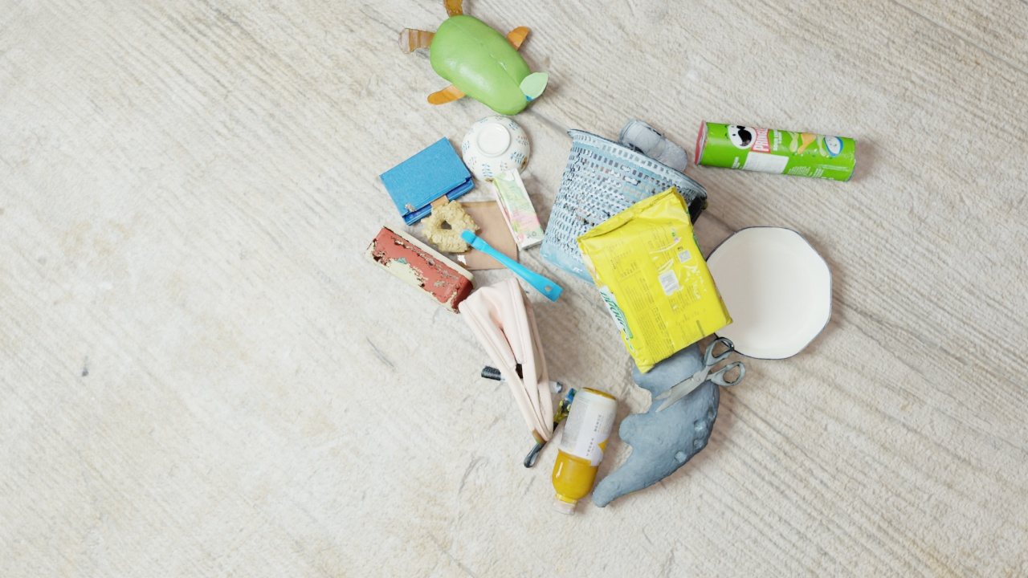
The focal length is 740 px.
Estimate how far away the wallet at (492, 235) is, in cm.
120.4
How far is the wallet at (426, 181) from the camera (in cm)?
121.5
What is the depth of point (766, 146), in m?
1.12
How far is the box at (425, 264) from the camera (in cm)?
116.6
